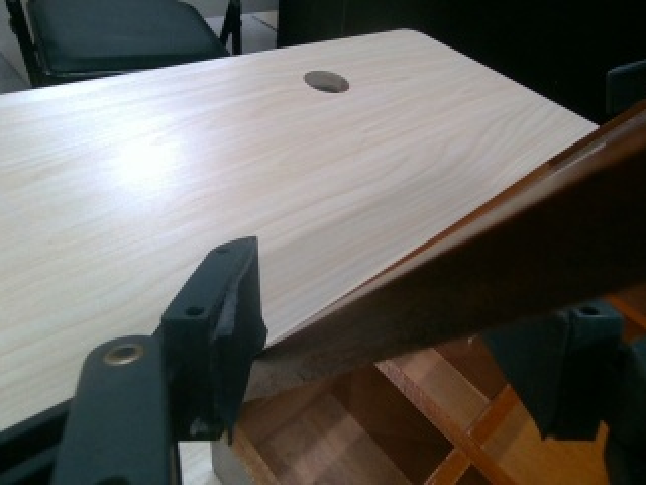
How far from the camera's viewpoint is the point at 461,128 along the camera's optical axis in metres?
0.441

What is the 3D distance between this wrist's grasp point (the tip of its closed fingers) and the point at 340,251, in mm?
176

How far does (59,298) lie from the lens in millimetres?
229

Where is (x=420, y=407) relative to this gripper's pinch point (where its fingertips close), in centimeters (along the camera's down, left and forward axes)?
(5.6, -2.5, 5.3)

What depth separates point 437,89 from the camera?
0.496 meters

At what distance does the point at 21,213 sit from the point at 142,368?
257 mm

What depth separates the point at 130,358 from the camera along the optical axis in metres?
0.066

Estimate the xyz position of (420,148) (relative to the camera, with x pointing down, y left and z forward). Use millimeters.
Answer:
(-86, -90, 399)

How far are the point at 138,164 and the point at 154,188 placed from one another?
0.100 feet

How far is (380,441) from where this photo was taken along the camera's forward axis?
201mm

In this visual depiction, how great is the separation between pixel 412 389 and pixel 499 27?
102.5 cm

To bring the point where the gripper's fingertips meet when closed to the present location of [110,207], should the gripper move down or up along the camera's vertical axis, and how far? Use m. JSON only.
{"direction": "up", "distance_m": 0.029}

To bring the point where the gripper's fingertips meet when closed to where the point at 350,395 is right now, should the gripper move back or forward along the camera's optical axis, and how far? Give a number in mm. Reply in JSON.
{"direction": "forward", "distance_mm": 92}

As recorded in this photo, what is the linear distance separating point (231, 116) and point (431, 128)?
0.632 ft

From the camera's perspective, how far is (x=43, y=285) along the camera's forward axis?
23.3 cm

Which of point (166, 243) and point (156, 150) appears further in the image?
point (156, 150)

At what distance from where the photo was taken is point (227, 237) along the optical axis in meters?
0.280

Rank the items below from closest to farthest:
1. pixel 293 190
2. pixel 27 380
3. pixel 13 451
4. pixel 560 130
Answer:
pixel 13 451 → pixel 27 380 → pixel 293 190 → pixel 560 130

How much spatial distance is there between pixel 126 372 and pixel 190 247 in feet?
0.701

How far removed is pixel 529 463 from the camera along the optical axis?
0.210 metres

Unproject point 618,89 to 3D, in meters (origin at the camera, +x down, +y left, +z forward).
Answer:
(-0.085, -0.165, 0.240)

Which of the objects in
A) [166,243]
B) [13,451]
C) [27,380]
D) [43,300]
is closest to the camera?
[13,451]

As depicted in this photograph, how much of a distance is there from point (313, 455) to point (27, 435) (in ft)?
0.504

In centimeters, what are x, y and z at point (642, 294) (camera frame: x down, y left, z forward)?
(3.2, -19.9, 26.7)

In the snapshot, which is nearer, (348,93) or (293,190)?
(293,190)

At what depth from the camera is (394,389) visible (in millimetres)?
172

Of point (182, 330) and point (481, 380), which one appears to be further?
point (481, 380)
